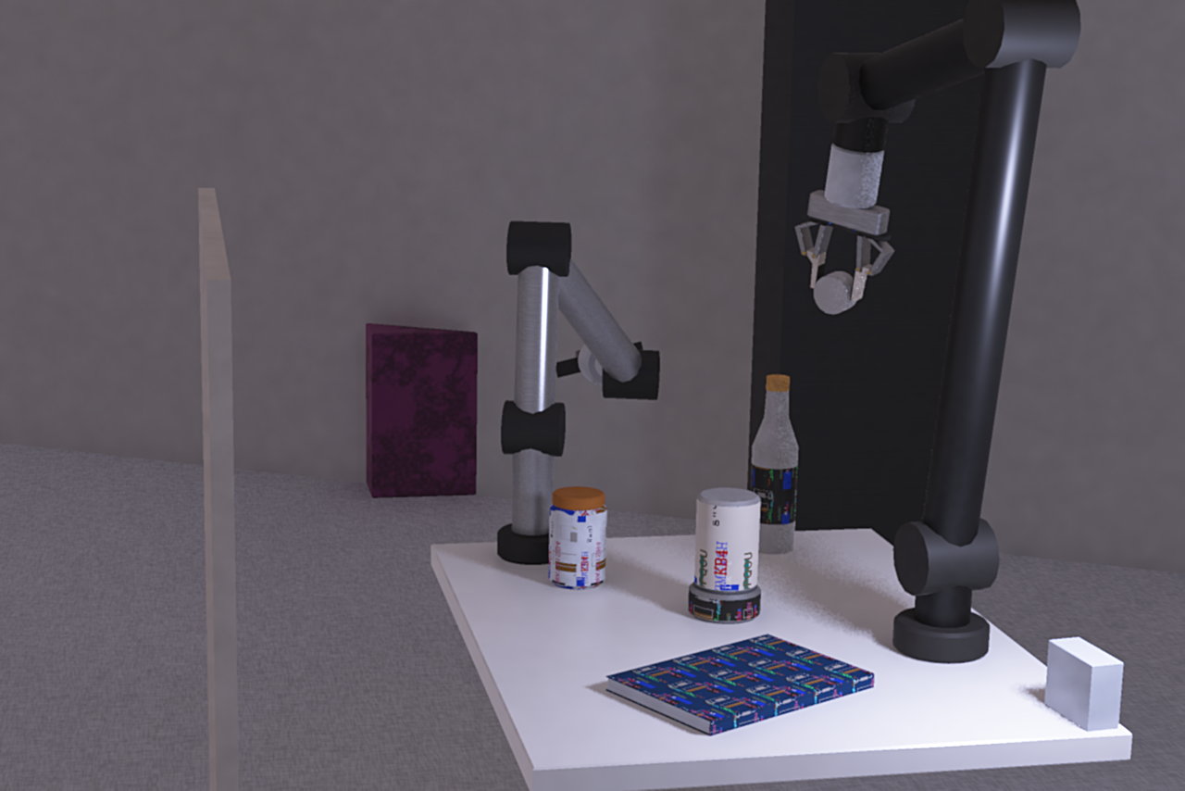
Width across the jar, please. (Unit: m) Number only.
0.07
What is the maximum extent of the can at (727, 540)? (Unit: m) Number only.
0.12
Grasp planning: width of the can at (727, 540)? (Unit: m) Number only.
0.07
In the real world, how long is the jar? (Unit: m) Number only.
0.13
